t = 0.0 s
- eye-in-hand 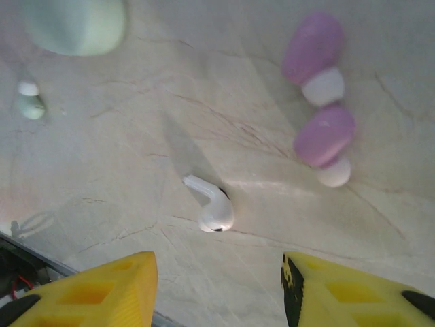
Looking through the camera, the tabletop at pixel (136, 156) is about 0.160 m away.
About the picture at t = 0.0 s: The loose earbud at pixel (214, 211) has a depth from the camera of 0.125 m.
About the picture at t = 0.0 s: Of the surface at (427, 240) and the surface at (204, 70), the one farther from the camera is the surface at (204, 70).
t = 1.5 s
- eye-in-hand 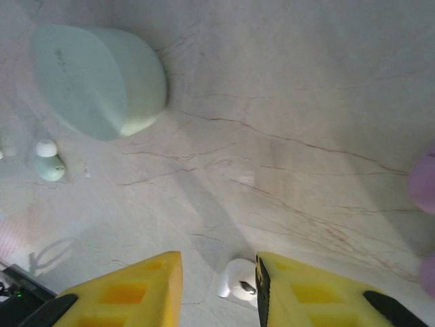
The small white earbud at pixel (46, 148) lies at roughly 0.172 m from the camera.
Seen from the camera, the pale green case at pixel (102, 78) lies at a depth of 0.087 m.
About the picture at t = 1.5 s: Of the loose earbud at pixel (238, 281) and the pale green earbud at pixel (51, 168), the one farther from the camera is the pale green earbud.
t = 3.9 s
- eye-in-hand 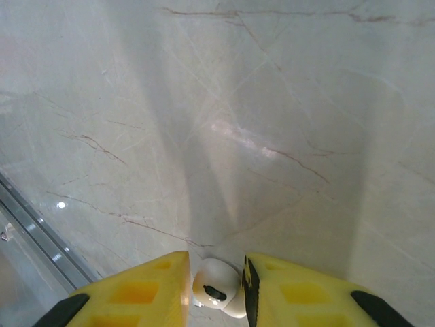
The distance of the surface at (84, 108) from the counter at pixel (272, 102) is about 0.092 m.
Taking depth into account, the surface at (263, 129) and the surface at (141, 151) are 0.054 m apart.
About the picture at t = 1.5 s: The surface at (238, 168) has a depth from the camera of 0.102 m.
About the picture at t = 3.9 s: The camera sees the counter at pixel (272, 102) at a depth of 0.069 m.
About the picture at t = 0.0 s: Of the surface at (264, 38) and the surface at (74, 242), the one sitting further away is the surface at (74, 242).
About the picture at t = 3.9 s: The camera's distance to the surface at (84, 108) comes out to 0.122 m.
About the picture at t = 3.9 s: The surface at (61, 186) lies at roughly 0.162 m from the camera.
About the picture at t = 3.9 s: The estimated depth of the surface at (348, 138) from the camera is 0.061 m.
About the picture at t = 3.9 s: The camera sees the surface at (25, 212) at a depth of 0.222 m.
